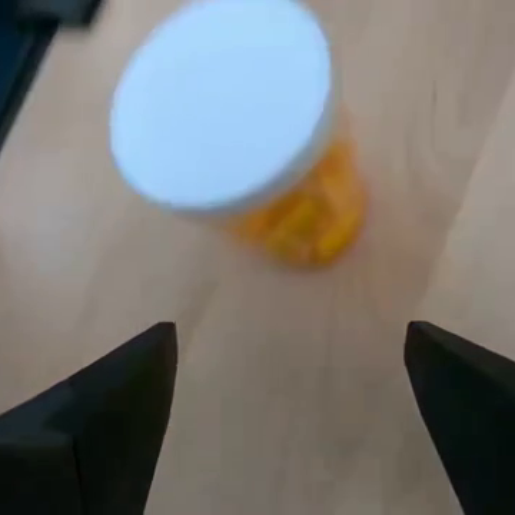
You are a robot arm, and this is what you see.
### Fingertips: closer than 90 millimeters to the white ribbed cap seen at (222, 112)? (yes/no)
yes

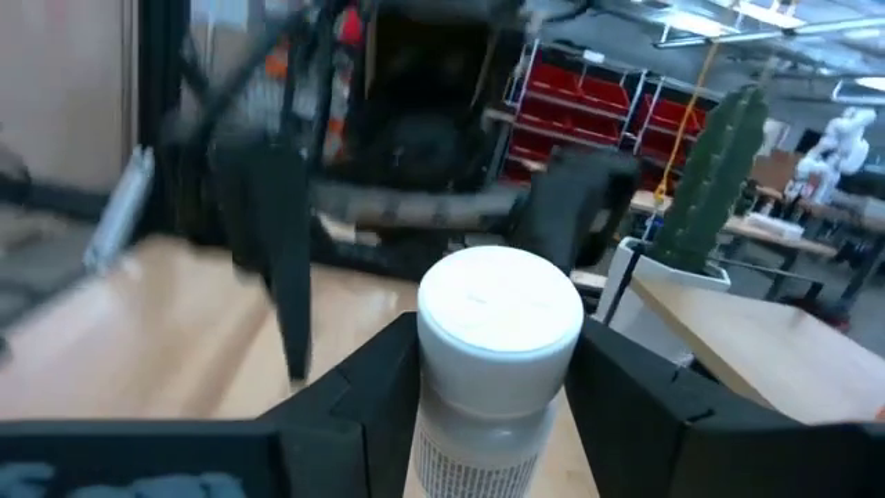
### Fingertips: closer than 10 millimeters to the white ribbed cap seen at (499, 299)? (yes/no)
no

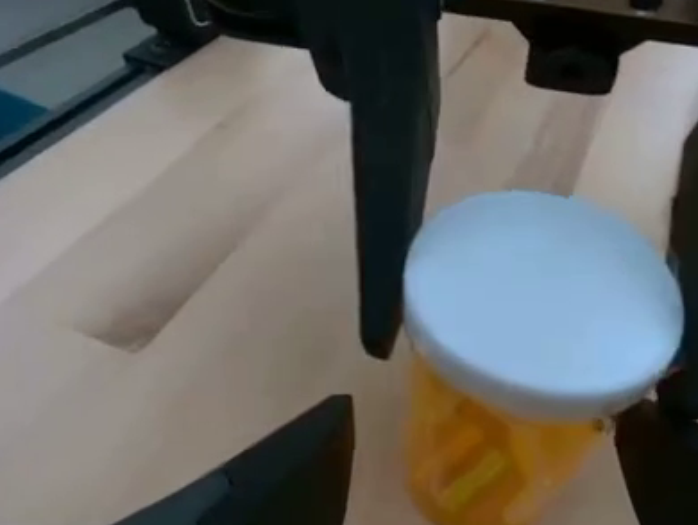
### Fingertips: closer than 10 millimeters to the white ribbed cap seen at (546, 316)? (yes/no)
no

